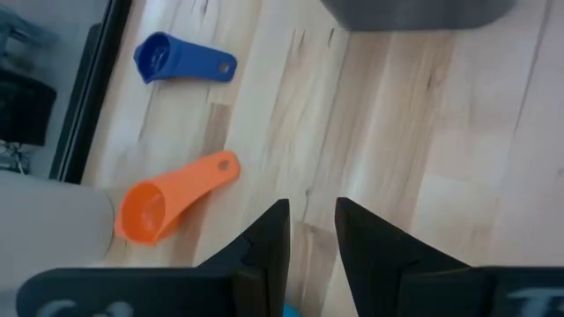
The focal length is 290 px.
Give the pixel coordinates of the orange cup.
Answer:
[172, 198]
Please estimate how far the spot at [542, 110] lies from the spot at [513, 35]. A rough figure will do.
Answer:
52 mm.
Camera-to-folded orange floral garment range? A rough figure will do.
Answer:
I can't spot any folded orange floral garment.
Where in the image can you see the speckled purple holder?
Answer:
I don't see the speckled purple holder anywhere in the frame.
